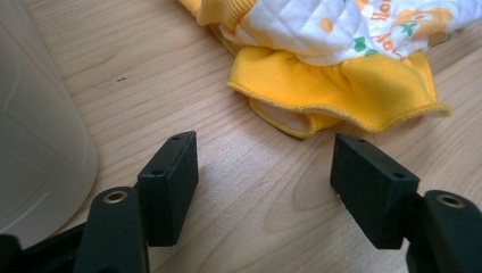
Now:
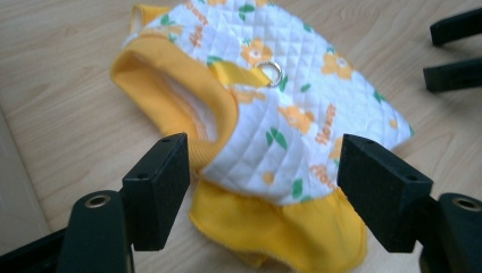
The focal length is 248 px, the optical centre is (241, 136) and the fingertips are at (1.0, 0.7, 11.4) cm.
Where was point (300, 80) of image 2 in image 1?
out of view
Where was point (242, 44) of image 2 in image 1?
out of view
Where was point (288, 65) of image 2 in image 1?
out of view
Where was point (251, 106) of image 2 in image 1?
out of view
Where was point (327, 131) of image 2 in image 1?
[387, 7]
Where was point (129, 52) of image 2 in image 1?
out of view
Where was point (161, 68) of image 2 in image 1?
out of view
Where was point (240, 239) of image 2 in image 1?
[295, 97]
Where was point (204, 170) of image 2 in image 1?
[249, 12]
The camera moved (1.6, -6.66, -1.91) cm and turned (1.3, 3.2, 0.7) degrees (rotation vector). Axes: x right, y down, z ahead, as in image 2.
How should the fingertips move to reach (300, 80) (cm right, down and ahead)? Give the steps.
Same point in image 1: out of view, so can't triangulate
Depth by eye ~ 18.6 cm
Right of the camera = (x - centre x) * depth / focal length = (300 - 241) * 18.6 / 248 = 4.4 cm
Down from the camera = (y - centre y) * depth / focal length = (80 - 136) * 18.6 / 248 = -4.2 cm
Offset = (right, down, depth) - fingertips = (4.4, -4.2, 18.6) - (1.0, 0.7, 11.4) = (3.4, -4.9, 7.2) cm
Between the fingers? no
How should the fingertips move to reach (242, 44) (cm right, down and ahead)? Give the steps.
Same point in image 1: out of view, so can't triangulate
Depth by eye ~ 20.4 cm
Right of the camera = (x - centre x) * depth / focal length = (242 - 241) * 20.4 / 248 = 0.1 cm
Down from the camera = (y - centre y) * depth / focal length = (44 - 136) * 20.4 / 248 = -7.6 cm
Offset = (right, down, depth) - fingertips = (0.1, -7.6, 20.4) - (1.0, 0.7, 11.4) = (-0.9, -8.3, 9.0) cm
Between the fingers? no
